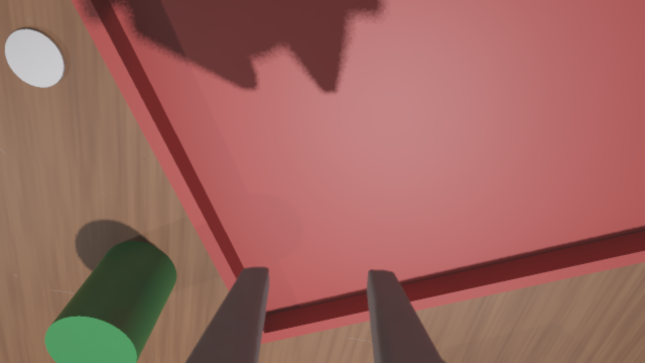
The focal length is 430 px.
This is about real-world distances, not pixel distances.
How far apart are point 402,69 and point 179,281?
0.566 feet

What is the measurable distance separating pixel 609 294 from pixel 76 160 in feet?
0.986

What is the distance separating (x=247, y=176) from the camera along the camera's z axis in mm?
217

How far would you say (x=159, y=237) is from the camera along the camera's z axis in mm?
240

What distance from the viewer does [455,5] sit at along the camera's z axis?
178 millimetres

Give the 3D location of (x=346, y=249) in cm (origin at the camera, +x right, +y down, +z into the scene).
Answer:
(1.3, 3.7, 23.6)

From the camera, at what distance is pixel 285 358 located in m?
0.281

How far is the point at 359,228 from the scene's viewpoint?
0.229 meters

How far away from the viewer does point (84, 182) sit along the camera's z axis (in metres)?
0.225

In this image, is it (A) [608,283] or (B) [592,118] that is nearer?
(B) [592,118]

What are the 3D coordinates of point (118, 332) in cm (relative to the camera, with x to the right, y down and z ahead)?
(-9.2, 6.8, 19.5)

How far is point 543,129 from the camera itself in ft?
0.661

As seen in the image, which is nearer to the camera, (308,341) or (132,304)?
(132,304)

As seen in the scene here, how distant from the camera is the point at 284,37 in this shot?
0.610 feet

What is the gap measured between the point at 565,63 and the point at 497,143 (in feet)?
0.144

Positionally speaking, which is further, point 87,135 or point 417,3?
point 87,135

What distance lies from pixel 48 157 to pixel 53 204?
2.8 cm

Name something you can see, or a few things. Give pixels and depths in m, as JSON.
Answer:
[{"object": "coin", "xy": [35, 57], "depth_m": 0.194}, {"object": "cylinder", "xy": [114, 308], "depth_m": 0.200}, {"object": "tray", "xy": [391, 140], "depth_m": 0.206}]
